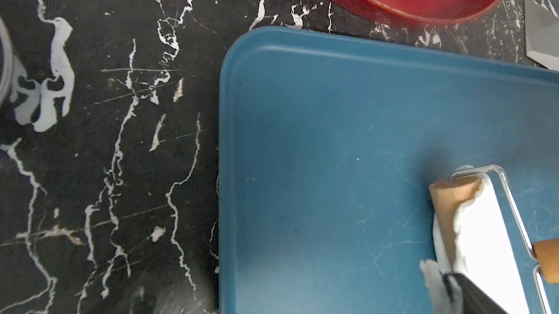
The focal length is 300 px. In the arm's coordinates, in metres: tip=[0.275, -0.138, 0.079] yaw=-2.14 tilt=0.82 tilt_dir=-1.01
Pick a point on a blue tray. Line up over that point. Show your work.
Blue tray: pixel (351, 119)
Spot straight below the gripper: (244, 255)
Gap right in the picture ≈ 0.067 m
Gap up in the picture ≈ 0.072 m
Picture right, in the arm's axes = (cos(yaw), sin(yaw)) = (cos(-2.14), sin(-2.14)) = (-0.539, -0.842)
Picture up, in the arm's axes = (-sin(yaw), cos(yaw)) = (0.842, -0.539)
Move = gap right × picture right + gap up × picture up = 0.067 × (-0.539, -0.842) + 0.072 × (0.842, -0.539) = (0.025, -0.095) m
New position = tip + move = (0.275, -0.138) + (0.025, -0.095) = (0.300, -0.233) m
Distance to move = √(0.025² + (-0.095)²) = 0.098 m
Lined up before the move (within 0.02 m)? 0.098 ≥ 0.02, so no
